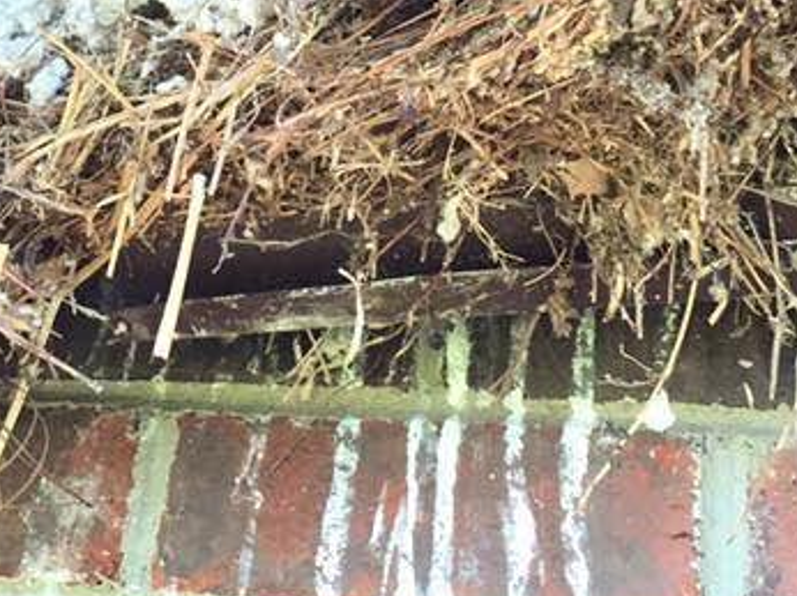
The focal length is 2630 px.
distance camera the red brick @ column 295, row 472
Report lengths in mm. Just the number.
1101
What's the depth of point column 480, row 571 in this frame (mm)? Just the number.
1056
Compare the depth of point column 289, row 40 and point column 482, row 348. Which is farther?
point column 482, row 348
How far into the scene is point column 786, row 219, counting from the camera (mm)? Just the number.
1025
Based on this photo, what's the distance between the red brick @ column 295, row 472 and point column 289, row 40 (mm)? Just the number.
231
